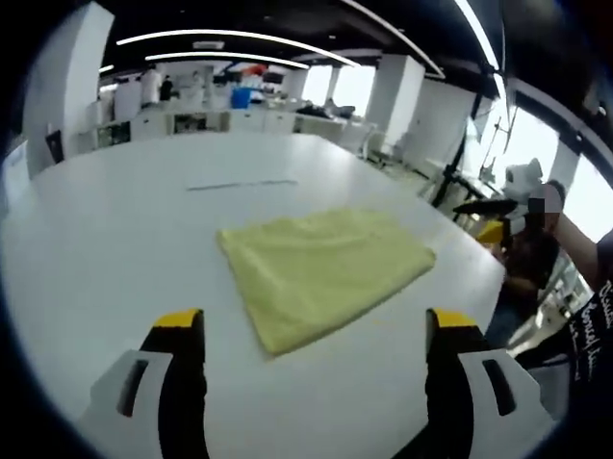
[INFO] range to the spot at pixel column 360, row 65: 415.5 centimetres
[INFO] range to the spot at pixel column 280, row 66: 535.7 centimetres
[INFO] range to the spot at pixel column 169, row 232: 28.8 centimetres
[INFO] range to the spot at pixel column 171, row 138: 72.0 centimetres
